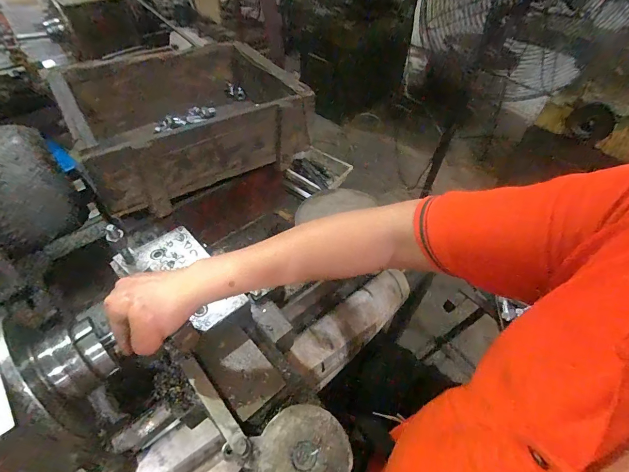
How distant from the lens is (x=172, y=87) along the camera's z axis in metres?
0.745

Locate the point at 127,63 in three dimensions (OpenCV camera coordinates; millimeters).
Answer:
(-381, -352, 683)

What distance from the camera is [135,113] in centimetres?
73.4

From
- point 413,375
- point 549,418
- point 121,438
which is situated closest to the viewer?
point 549,418

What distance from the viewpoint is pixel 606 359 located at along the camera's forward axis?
17.6 centimetres

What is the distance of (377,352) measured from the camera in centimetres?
64.0

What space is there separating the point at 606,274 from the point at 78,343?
448 millimetres

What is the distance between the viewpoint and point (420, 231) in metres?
0.307

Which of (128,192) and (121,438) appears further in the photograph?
(128,192)

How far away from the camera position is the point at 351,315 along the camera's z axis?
633mm

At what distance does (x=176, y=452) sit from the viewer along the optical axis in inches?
18.82

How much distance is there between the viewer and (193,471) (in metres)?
0.483

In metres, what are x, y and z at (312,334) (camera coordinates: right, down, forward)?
(-0.004, 0.174, 0.592)

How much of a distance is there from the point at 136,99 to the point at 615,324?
2.767ft

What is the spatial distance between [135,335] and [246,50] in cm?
59.9

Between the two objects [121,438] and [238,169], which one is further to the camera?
[238,169]

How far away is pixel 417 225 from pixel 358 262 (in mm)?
72

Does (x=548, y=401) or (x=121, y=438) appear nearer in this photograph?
(x=548, y=401)

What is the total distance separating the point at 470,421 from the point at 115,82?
821 mm

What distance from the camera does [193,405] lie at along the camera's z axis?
0.410 meters

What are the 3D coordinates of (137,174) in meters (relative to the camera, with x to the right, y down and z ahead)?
(-0.272, -0.094, 0.515)

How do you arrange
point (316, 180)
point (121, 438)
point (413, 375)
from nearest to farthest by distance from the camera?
1. point (121, 438)
2. point (413, 375)
3. point (316, 180)

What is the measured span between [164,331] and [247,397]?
0.454ft
